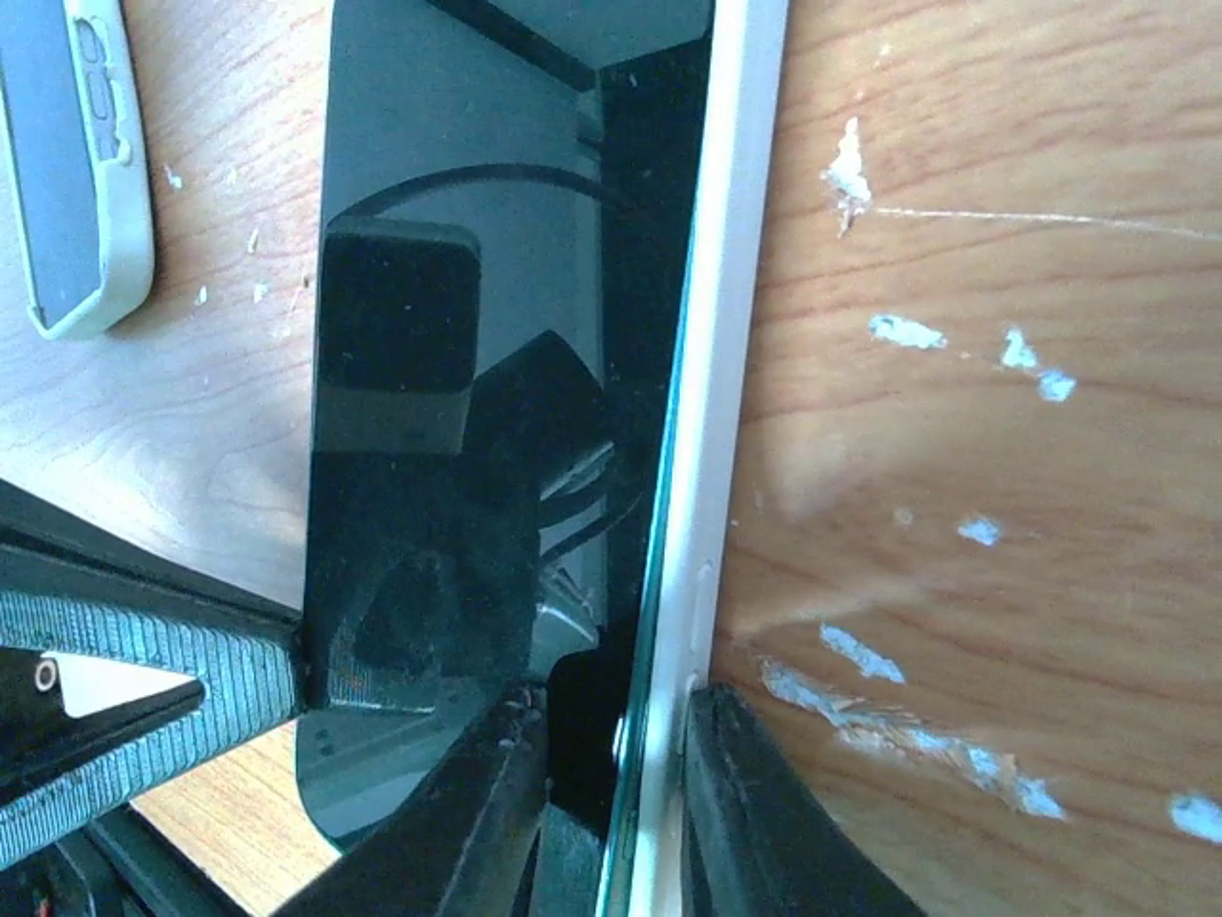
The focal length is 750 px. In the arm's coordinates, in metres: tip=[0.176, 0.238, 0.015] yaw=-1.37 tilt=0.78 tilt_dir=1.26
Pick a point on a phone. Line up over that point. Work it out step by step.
Phone: at (537, 539)
Going straight down, the gripper lands at: (621, 709)
Error right in the image: about -0.008 m
Error up in the image: about 0.022 m
Image right, in the arm's axes = (cos(yaw), sin(yaw)) = (cos(-1.37), sin(-1.37)) = (0.199, -0.980)
Image up, in the arm's axes = (-sin(yaw), cos(yaw)) = (0.980, 0.199)
Move = error right * image right + error up * image up = -0.008 * (0.199, -0.980) + 0.022 * (0.980, 0.199) = (0.020, 0.012) m
New position = tip + move = (0.176, 0.238) + (0.020, 0.012) = (0.196, 0.250) m
Length of the move = sqrt(0.020^2 + 0.012^2) = 0.023 m
Lined up already (within 0.02 m)? 0.023 >= 0.02, so no
